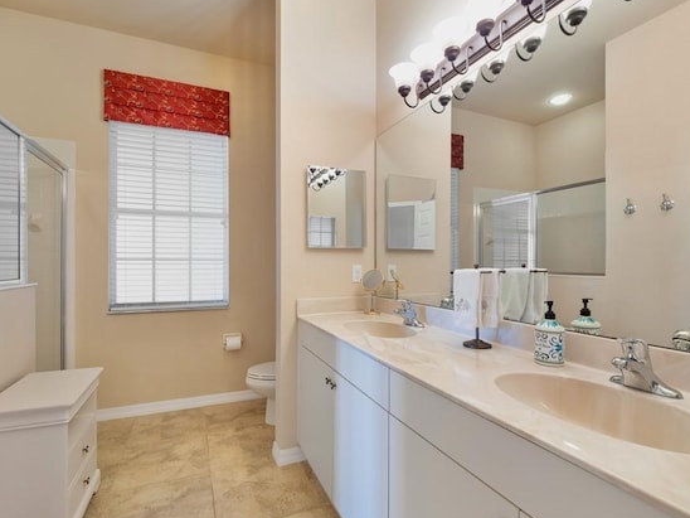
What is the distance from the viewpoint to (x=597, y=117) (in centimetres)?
109

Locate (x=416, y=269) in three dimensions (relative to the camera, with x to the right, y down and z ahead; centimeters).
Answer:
(41, 6, 194)

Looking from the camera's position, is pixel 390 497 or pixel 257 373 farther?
pixel 257 373

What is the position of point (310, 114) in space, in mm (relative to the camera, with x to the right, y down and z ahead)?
(-209, -865, 2042)

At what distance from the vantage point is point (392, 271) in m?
2.10

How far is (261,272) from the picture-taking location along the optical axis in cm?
292

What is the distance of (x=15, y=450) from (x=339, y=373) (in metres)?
1.26

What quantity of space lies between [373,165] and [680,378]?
1788 mm

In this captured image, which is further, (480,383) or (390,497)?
(390,497)

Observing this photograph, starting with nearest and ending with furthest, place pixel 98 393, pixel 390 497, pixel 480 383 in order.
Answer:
pixel 480 383 → pixel 390 497 → pixel 98 393

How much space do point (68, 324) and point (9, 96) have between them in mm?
1596

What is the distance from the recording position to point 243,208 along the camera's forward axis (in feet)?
9.43

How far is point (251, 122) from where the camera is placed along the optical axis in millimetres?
2917

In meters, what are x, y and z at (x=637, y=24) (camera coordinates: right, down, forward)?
(0.83, -0.66, 0.99)

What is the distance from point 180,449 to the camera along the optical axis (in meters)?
2.04

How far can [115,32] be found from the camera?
2.54 meters

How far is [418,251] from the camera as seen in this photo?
75.7 inches

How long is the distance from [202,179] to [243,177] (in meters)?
0.33

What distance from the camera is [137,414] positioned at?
2.51 metres

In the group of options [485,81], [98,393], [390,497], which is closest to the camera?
[390,497]

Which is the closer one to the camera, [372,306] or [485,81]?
[485,81]

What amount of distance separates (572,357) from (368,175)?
1.54 meters

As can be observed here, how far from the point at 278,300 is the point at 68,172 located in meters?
1.85
